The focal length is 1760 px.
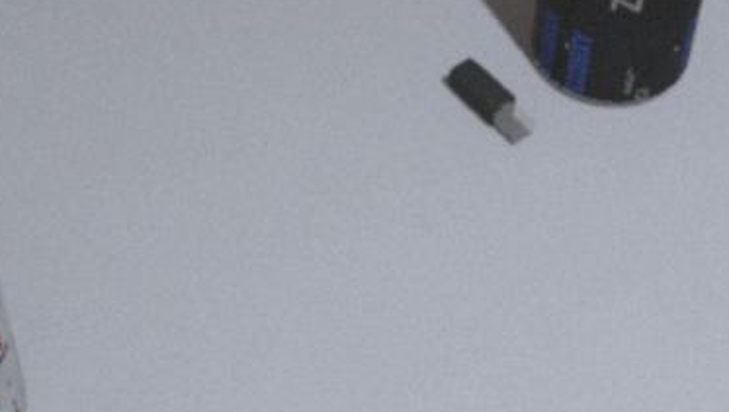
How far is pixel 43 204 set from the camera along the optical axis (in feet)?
2.515

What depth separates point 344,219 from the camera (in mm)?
763

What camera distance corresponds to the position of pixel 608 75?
787 mm

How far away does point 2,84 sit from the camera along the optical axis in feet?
2.656
